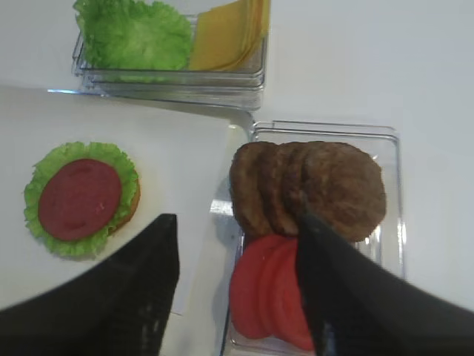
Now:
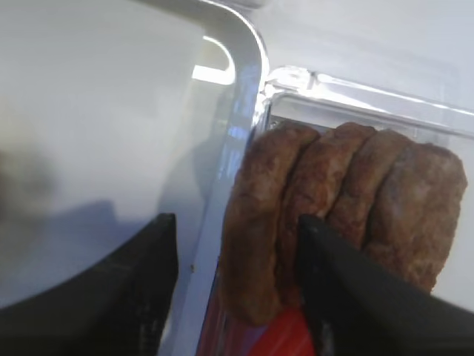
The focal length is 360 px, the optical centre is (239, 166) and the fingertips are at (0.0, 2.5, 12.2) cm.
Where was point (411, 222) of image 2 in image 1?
[319, 167]
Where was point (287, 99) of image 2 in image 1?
[263, 133]
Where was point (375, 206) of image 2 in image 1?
[303, 165]
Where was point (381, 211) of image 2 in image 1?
[304, 165]
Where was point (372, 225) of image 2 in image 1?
[302, 173]
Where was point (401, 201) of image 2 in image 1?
[312, 159]
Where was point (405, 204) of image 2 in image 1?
[314, 160]
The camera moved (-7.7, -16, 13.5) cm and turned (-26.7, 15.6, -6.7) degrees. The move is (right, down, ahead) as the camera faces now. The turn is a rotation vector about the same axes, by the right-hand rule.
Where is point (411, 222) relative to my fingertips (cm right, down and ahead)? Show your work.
Match in image 1: (319, 167)
Lens distortion: small
Without the rotation = (319, 167) rotated by (26.7, -15.6, 6.7) degrees = (231, -8)
Shift in y = -8 - 222 = -230 px
Pixels from centre = -8 - 166 = -174 px
Depth = (focal length × move down - pixels from centre × move ahead) / shift = (360 × (-16) - (-174) × 13.5) / (-230) = (-5760 - (-2349)) / (-230) = -3411 / (-230) = 14.8 cm
Right of the camera = (x - centre x) × depth / focal length = (411 - 239) × 14.8 / 360 = 7.1 cm
Down from the camera = (y - centre y) × depth / focal length = (222 - 166) × 14.8 / 360 = 2.3 cm
From the fingertips = (right, down, depth) - fingertips = (7.1, 2.3, 14.8) - (0.0, 2.5, 12.2) = (7.1, -0.2, 2.6) cm
Between the fingers? no
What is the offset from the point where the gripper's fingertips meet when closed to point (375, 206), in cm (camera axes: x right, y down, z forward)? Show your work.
Match in image 1: (303, 165)
Lens distortion: small
Without the rotation = (303, 165) rotated by (26.7, -15.6, 6.7) degrees = (215, -13)
Shift in y = -13 - 206 = -219 px
Pixels from centre = -13 - 166 = -179 px
Depth = (focal length × move down - pixels from centre × move ahead) / shift = (360 × (-16) - (-179) × 13.5) / (-219) = (-5760 - (-2416.5)) / (-219) = -3343.5 / (-219) = 15.3 cm
Right of the camera = (x - centre x) × depth / focal length = (375 - 239) × 15.3 / 360 = 5.8 cm
Down from the camera = (y - centre y) × depth / focal length = (206 - 166) × 15.3 / 360 = 1.7 cm
From the fingertips = (right, down, depth) - fingertips = (5.8, 1.7, 15.3) - (0.0, 2.5, 12.2) = (5.8, -0.8, 3.1) cm
Between the fingers? no
